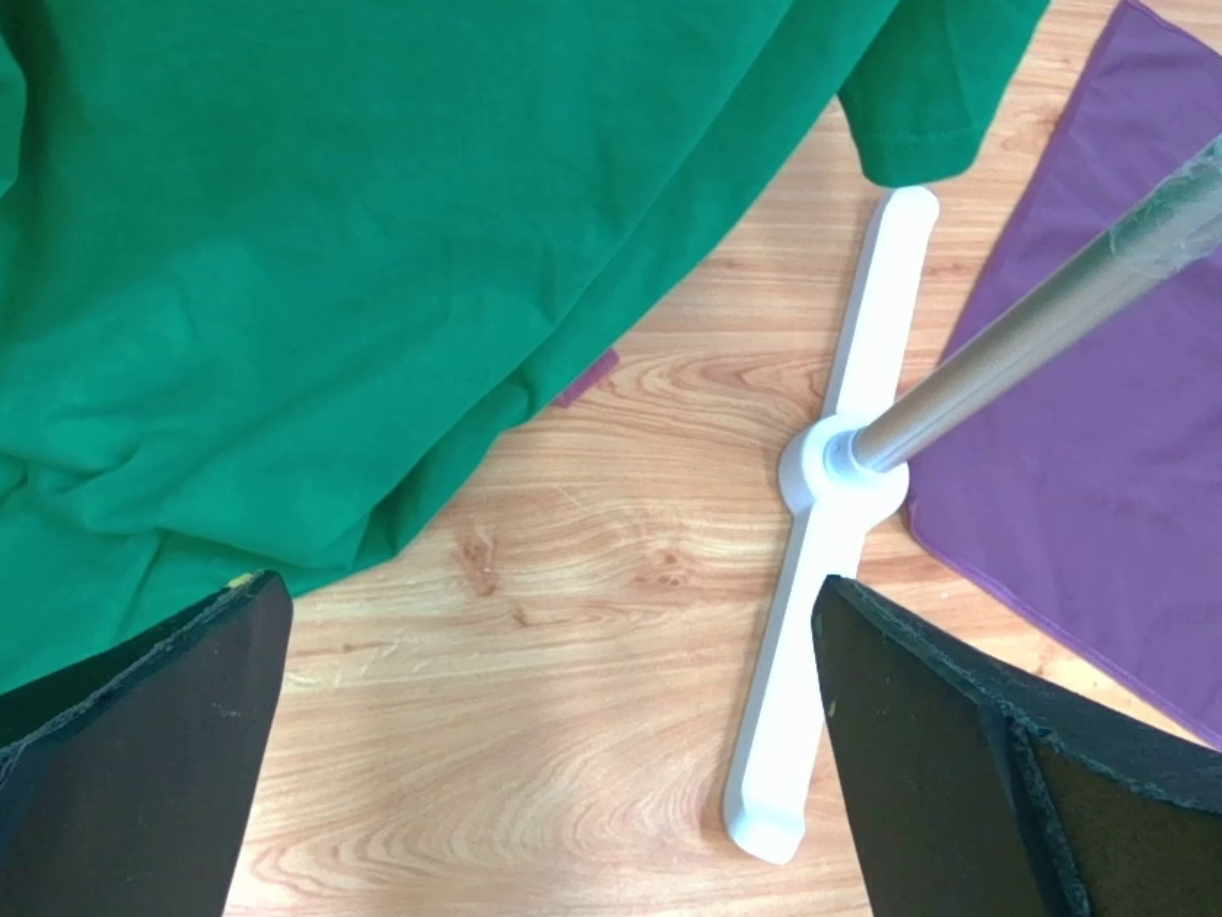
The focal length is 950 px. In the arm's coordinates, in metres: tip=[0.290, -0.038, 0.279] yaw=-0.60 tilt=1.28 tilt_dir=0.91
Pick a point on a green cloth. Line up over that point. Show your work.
Green cloth: pixel (220, 213)
Where the gripper would land: (420, 771)
Error right in the picture ≈ -0.088 m
Error up in the picture ≈ 0.162 m
Picture right, in the arm's axes = (cos(yaw), sin(yaw)) = (cos(-0.60), sin(-0.60)) = (0.825, -0.565)
Picture up, in the arm's axes = (-sin(yaw), cos(yaw)) = (0.565, 0.825)
Move = error right × picture right + error up × picture up = -0.088 × (0.825, -0.565) + 0.162 × (0.565, 0.825) = (0.019, 0.183) m
Target = tip + move = (0.290, -0.038) + (0.019, 0.183) = (0.309, 0.145) m
Distance to move = √(0.019² + 0.183²) = 0.184 m
Already lined up (within 0.02 m)? 0.184 ≥ 0.02, so no
